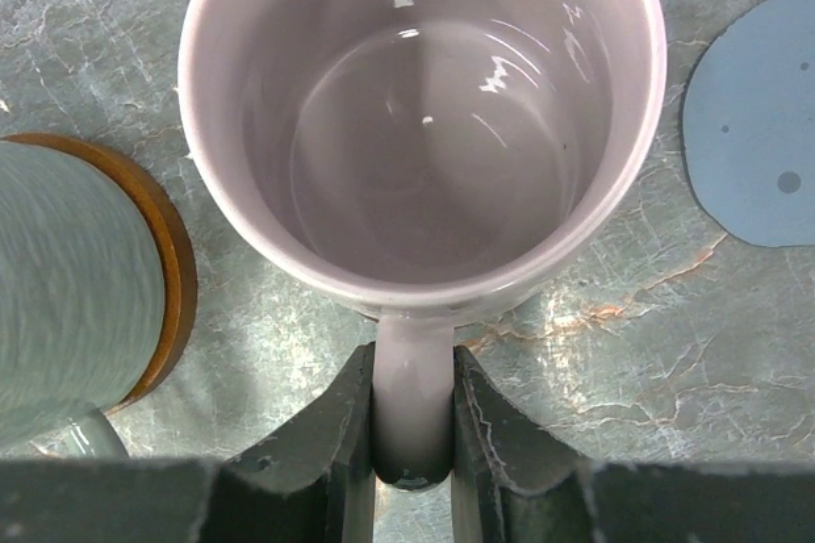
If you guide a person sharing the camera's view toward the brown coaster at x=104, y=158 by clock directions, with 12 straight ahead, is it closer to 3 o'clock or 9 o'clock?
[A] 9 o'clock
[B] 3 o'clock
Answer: A
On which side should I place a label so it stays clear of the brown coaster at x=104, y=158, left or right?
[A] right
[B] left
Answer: A
